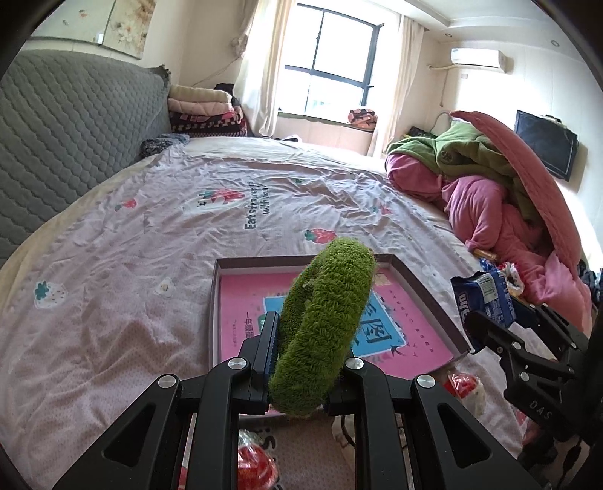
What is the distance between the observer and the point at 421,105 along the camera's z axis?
7.917 feet

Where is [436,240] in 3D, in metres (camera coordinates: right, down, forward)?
(0.357, -0.047, 0.526)

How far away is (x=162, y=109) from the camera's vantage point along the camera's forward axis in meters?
1.14

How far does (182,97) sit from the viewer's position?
1.28 meters

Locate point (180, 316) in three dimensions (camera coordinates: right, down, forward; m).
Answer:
(-0.145, 0.072, 0.257)

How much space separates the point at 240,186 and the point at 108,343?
0.53 m

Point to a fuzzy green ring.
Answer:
(324, 324)

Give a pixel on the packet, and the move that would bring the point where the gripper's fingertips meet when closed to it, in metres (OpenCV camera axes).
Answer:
(482,298), offset (0.138, -0.005, 0.001)

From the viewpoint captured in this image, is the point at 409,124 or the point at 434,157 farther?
the point at 409,124

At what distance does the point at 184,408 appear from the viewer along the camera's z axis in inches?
2.31

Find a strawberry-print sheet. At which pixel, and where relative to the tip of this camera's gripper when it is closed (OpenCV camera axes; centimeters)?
(151, 234), offset (-27.2, -8.0, 23.9)

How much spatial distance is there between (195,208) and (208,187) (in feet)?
0.44

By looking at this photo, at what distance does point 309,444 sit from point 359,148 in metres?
3.20

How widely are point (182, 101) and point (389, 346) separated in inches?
75.49

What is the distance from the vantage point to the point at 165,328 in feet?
0.78

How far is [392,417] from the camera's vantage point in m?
0.05

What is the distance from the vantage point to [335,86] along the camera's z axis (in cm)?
275.5

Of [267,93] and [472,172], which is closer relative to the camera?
[472,172]

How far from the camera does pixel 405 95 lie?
2.25 metres

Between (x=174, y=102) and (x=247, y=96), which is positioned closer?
(x=174, y=102)
